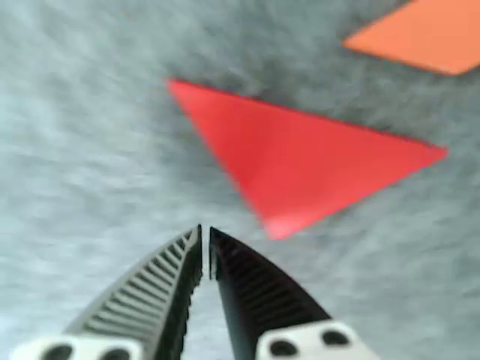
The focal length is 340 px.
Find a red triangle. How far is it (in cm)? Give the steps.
Position in the image: (301, 166)
Edge pixels: (277, 238), (308, 115)
Span in pixels = sqrt((308 - 277)**2 + (238 - 115)**2) = 127 px
Physical span ~ 5.2 cm
Depth = focal length * physical span / span in pixels = 340 * 5.2 / 127 = 13.9 cm
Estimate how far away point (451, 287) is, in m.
0.146
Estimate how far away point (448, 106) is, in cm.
11.9
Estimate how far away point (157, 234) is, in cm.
14.9
